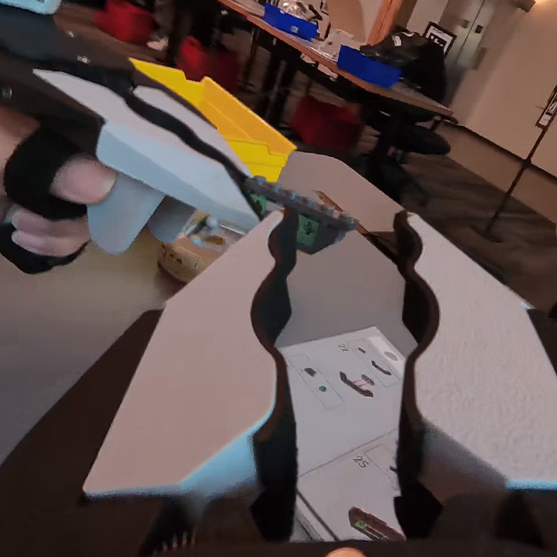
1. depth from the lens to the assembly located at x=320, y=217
17.0 cm
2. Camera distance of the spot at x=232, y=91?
406.1 cm
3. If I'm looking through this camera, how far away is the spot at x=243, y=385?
8.1 cm
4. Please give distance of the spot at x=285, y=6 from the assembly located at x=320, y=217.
321.5 cm
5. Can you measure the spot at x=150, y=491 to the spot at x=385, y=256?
54.8 cm
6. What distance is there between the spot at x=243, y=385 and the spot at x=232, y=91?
431.6 cm
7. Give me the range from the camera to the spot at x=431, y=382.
7.6 cm
